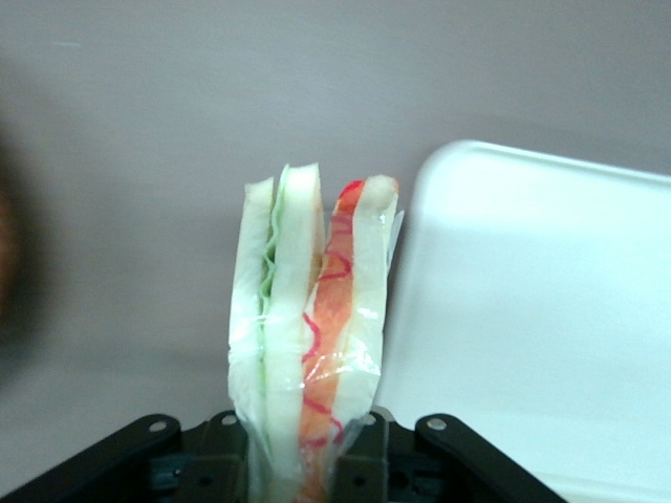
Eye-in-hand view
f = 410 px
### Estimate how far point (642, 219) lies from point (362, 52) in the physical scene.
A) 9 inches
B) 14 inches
A) 9 inches

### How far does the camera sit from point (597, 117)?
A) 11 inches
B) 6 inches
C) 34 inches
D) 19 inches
A) 11 inches

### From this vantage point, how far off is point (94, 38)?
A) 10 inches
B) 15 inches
A) 10 inches

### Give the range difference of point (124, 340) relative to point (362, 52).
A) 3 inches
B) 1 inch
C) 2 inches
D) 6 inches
C) 2 inches

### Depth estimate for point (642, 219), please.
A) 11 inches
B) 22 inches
A) 11 inches

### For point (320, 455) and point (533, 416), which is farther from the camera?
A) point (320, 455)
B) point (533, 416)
B) point (533, 416)

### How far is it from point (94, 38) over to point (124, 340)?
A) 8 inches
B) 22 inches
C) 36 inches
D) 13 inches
A) 8 inches

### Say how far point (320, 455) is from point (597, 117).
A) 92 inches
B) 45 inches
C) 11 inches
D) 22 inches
C) 11 inches

